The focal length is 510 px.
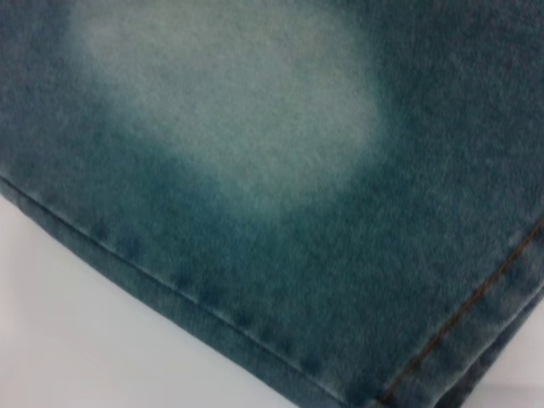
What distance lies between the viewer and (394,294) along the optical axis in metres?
0.201

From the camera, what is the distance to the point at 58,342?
259mm

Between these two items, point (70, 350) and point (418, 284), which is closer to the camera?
point (418, 284)

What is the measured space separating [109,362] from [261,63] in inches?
6.21

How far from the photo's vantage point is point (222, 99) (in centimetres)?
23.9

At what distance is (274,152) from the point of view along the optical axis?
22.7 cm

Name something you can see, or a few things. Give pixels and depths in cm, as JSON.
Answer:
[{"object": "stitched hem", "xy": [464, 328], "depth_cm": 19.1}]

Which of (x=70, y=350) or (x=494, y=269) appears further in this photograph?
(x=70, y=350)

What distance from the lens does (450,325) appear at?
0.193 m

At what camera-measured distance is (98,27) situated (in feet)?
0.877

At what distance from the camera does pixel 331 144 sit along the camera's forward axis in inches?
8.58

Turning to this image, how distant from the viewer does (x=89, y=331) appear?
253mm

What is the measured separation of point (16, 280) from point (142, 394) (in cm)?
9.5

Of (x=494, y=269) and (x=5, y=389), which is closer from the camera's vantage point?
(x=494, y=269)

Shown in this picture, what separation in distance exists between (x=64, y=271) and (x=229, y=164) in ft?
0.342

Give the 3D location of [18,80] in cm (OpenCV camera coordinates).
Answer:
(-14.2, -6.9, 28.4)

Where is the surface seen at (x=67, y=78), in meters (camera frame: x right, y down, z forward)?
(-0.110, -0.067, 0.273)

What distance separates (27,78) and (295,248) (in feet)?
0.588
